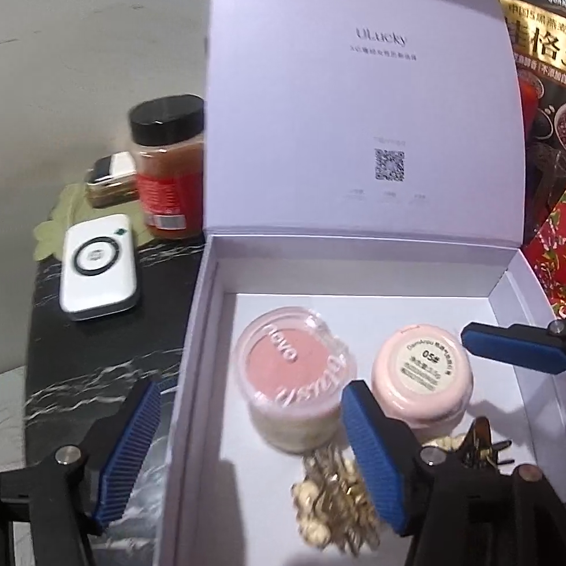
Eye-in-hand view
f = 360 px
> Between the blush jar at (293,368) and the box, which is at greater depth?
box
